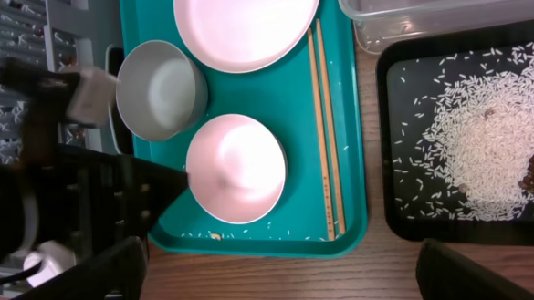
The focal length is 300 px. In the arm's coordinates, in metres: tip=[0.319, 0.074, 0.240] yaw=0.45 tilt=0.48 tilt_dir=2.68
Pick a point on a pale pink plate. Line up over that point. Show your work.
Pale pink plate: at (244, 20)
Where the gripper would land: (347, 166)
Gap right in the picture ≈ -0.124 m
Gap up in the picture ≈ 0.171 m
Picture right, in the arm's axes = (cos(yaw), sin(yaw)) = (cos(0.45), sin(0.45)) = (0.900, 0.435)
Picture up, in the arm's axes = (-sin(yaw), cos(yaw)) = (-0.435, 0.900)
Move = gap right * picture right + gap up * picture up = -0.124 * (0.900, 0.435) + 0.171 * (-0.435, 0.900) = (-0.186, 0.100) m
Target = tip + move = (0.319, 0.074) + (-0.186, 0.100) = (0.133, 0.174) m
Distance to move = sqrt((-0.186)^2 + 0.100^2) = 0.211 m
Lined up already (within 0.02 m)? 0.211 >= 0.02, so no
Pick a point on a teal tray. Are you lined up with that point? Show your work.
Teal tray: at (267, 95)
Where the gripper would land: (347, 166)
Gap right in the picture ≈ -0.095 m
Gap up in the picture ≈ 0.081 m
Picture right, in the arm's axes = (cos(yaw), sin(yaw)) = (cos(0.45), sin(0.45)) = (0.900, 0.435)
Picture up, in the arm's axes = (-sin(yaw), cos(yaw)) = (-0.435, 0.900)
Move = gap right * picture right + gap up * picture up = -0.095 * (0.900, 0.435) + 0.081 * (-0.435, 0.900) = (-0.121, 0.032) m
Target = tip + move = (0.319, 0.074) + (-0.121, 0.032) = (0.198, 0.106) m
Distance to move = sqrt((-0.121)^2 + 0.032^2) = 0.125 m
Lined up (within 0.02 m)? 0.125 >= 0.02, so no
